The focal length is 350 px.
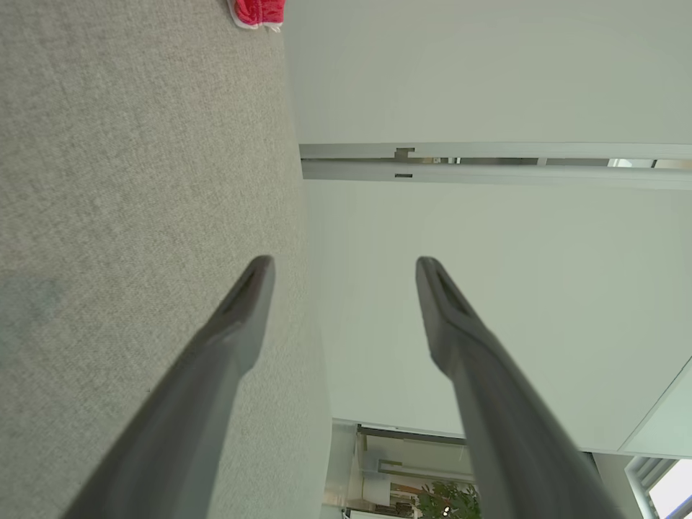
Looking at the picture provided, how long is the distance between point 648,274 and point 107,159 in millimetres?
951

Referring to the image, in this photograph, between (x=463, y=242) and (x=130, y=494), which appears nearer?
(x=130, y=494)

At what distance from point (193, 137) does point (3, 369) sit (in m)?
0.133

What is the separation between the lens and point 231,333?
0.077 meters

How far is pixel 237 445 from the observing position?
0.843 feet

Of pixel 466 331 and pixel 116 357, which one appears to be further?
pixel 116 357

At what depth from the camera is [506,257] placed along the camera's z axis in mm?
771

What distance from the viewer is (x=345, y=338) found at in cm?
99.7

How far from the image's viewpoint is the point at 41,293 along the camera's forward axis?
0.116 m

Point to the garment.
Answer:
[258,13]

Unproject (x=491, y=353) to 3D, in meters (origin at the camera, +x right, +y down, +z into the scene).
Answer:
(0.031, 0.020, 0.075)

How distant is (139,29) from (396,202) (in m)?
0.623

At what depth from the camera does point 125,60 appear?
0.457 ft

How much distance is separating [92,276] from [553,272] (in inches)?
33.34

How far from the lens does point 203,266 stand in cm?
20.3

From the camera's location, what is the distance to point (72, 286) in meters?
0.126

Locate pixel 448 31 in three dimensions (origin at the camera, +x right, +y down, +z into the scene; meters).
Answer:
(0.164, -0.364, 0.548)

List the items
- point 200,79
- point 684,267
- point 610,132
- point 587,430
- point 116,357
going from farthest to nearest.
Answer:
point 587,430 > point 684,267 > point 610,132 > point 200,79 > point 116,357
